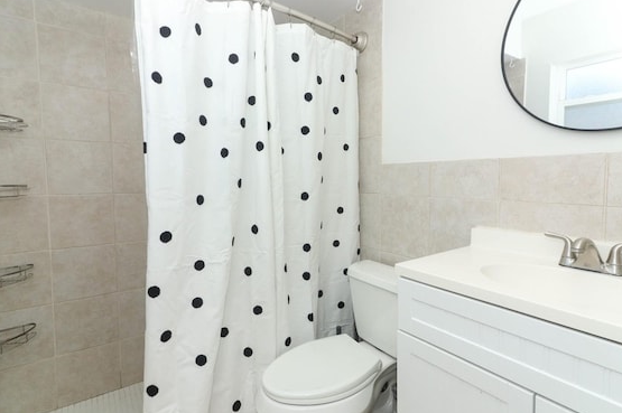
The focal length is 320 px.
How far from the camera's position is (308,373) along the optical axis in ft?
4.03

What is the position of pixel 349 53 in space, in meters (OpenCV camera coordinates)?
(0.20, -0.80, 1.66)

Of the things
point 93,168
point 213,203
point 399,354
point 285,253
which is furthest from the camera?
point 93,168

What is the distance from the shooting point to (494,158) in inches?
46.9

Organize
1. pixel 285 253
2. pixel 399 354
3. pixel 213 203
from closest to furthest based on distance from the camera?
1. pixel 399 354
2. pixel 213 203
3. pixel 285 253

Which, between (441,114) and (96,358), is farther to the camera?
(96,358)

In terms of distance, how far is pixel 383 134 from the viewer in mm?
1629

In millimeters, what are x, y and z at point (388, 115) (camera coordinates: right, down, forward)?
(388, -454, 1598)

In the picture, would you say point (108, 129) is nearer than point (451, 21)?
No

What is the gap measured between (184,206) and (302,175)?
0.54 m

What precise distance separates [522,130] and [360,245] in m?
0.96

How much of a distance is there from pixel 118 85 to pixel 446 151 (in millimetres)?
1784

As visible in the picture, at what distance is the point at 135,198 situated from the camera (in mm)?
1919

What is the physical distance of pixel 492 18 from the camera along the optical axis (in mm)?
1174

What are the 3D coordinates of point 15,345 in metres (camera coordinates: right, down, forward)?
(-1.46, 0.68, 1.66)

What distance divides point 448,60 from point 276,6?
764 millimetres

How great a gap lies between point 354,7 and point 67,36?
151 centimetres

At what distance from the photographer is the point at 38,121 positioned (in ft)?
5.44

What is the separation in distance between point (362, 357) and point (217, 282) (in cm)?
65

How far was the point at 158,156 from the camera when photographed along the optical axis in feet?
3.73

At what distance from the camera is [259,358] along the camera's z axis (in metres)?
1.42

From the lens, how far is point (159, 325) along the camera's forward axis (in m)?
1.19

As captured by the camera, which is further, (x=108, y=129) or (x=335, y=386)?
(x=108, y=129)
